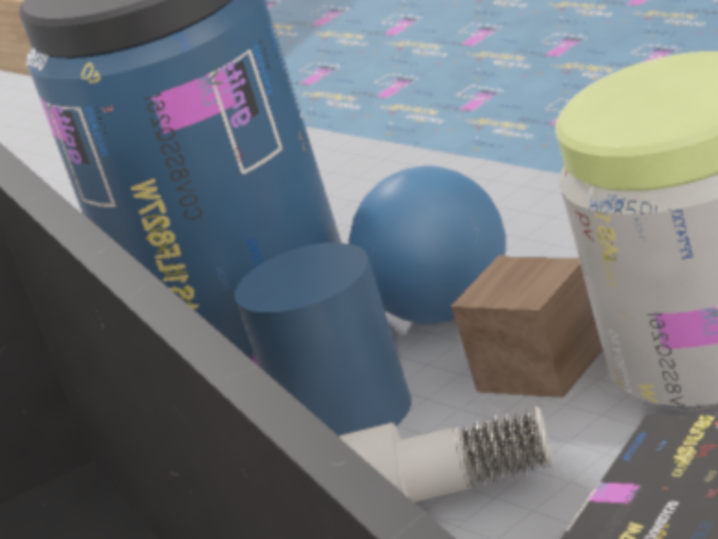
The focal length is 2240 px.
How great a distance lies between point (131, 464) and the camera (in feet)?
2.326

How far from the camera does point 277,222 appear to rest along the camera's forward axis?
78.3 centimetres

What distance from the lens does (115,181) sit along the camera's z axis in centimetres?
76.9

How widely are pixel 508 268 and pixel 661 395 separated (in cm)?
8.0

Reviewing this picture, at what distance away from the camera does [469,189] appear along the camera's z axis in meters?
0.789

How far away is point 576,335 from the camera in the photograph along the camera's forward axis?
29.32 inches

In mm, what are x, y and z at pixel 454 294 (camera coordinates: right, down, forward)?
(34, 9, 784)

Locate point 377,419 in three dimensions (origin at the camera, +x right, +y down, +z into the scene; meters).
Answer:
(0.006, 0.050, 0.747)

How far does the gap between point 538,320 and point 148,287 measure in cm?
16.4

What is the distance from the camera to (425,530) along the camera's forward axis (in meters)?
0.464

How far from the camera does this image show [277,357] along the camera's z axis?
73.6 centimetres

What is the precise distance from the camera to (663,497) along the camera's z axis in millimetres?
624

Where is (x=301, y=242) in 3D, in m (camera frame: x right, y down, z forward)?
(-0.020, -0.009, 0.792)

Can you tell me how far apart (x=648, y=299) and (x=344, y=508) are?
9.00 inches

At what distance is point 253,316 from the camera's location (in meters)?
0.733
